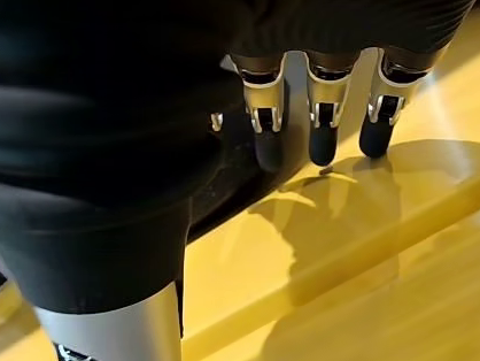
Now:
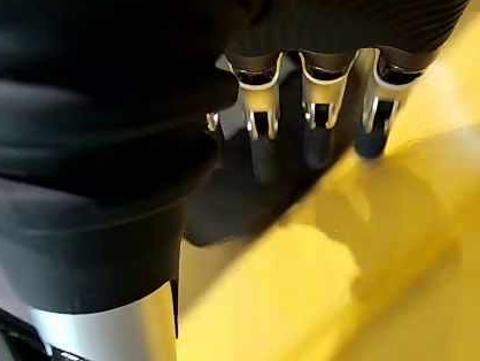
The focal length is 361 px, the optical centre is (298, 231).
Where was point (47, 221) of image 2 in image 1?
on the gripper
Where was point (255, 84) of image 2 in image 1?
on the gripper
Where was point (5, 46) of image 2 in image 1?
on the gripper
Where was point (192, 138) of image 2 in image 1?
on the gripper
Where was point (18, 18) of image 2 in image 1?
on the gripper
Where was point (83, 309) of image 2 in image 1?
on the gripper
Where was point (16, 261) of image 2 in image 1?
on the gripper
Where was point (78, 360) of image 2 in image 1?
on the gripper
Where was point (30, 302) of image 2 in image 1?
on the gripper
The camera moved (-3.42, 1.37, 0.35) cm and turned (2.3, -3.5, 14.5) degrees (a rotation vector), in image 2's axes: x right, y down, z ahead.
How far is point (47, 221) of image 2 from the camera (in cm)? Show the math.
In image 1: it moves with the camera, so can't triangulate
Depth ~ 5.2 cm
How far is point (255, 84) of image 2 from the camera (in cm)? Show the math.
In image 1: it moves with the camera, so can't triangulate
Depth ~ 13.7 cm
